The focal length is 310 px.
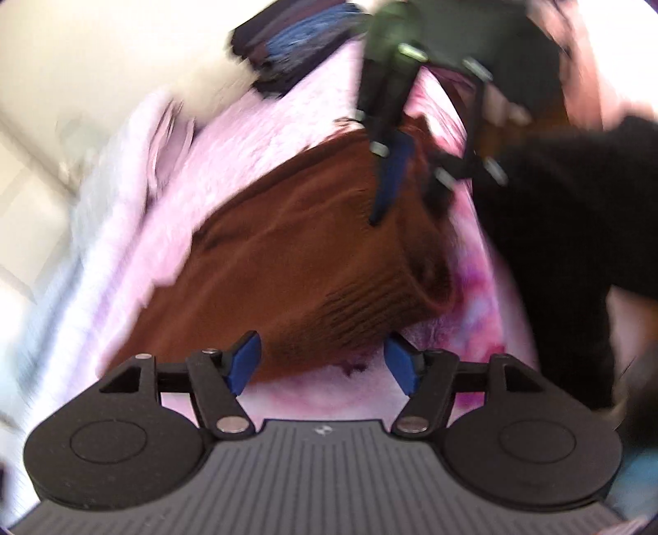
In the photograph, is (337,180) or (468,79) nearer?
(468,79)

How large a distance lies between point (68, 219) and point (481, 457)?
227.1cm

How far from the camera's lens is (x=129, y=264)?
74.7 cm

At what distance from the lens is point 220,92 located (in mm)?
1017

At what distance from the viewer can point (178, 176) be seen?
951mm

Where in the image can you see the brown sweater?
[313,255]

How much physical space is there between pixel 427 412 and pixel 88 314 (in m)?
0.837

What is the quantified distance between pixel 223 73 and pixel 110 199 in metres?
0.625

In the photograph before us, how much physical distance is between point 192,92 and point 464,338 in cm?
128.1

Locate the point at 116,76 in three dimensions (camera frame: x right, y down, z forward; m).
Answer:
(-0.991, -0.901, 1.022)

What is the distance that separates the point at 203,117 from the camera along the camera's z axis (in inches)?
42.90

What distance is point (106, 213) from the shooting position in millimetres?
803

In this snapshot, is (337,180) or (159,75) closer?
(337,180)

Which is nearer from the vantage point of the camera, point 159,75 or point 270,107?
point 270,107

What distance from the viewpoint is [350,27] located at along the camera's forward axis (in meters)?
0.622

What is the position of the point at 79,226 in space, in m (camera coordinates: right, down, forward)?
(-1.051, -0.161, 1.014)

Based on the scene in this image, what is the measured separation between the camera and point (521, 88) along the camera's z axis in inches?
4.34

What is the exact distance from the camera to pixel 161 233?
2.230 feet
